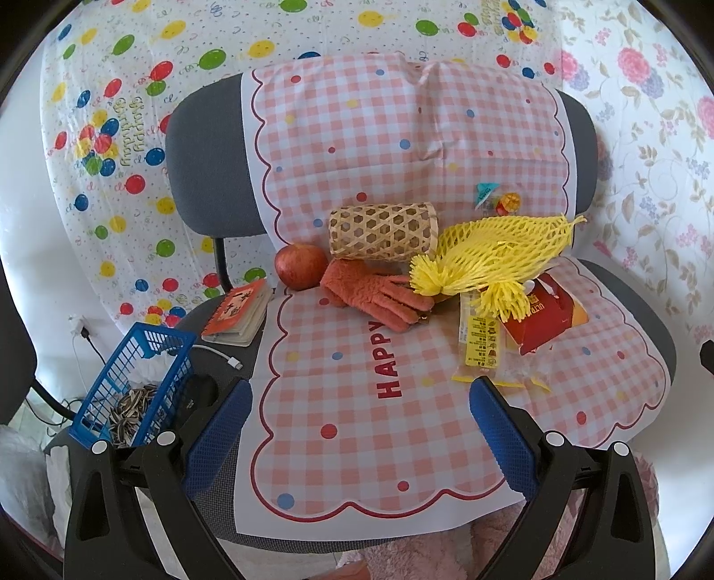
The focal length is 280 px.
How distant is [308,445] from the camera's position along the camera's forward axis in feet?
0.728

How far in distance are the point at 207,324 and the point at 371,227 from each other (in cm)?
25.7

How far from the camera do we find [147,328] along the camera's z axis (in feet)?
0.848

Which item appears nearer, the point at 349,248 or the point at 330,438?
the point at 330,438

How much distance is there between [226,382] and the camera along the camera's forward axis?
27.8cm

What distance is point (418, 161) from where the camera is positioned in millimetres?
348

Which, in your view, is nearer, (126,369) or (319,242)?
(126,369)

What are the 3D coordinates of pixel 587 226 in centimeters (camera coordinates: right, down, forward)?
(66.8, -22.9, 57.9)

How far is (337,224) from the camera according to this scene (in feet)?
1.078

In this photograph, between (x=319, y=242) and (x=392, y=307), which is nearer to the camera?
(x=392, y=307)

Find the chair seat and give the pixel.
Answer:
(625, 294)

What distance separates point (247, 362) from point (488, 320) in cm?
27.4

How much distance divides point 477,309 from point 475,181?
233mm

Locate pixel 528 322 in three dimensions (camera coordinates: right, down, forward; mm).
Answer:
(176, 19, 249)

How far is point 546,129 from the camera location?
0.334 m

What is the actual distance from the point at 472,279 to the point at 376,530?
24.5 cm

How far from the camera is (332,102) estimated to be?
306 millimetres

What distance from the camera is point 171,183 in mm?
337
